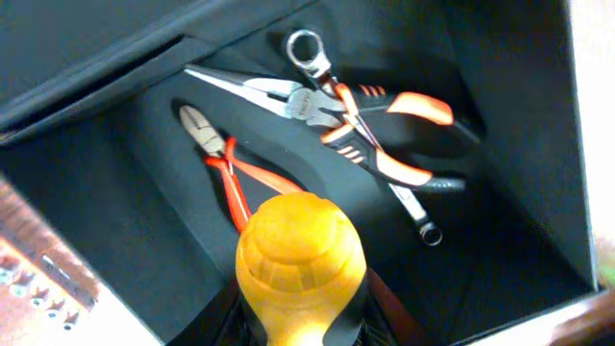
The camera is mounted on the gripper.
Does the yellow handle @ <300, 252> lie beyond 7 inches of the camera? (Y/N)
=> N
